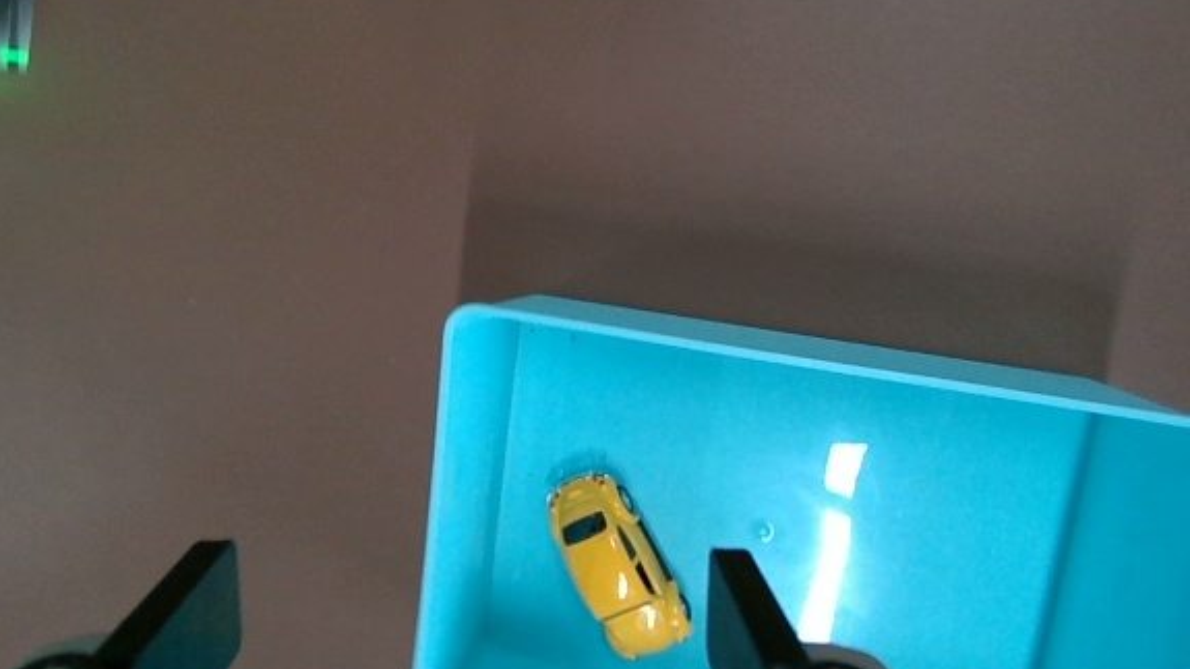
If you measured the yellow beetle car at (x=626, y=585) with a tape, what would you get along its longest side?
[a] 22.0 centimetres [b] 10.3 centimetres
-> b
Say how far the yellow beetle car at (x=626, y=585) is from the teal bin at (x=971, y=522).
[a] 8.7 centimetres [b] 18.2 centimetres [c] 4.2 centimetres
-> b
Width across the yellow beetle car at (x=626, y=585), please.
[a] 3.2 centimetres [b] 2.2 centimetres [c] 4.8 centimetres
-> c
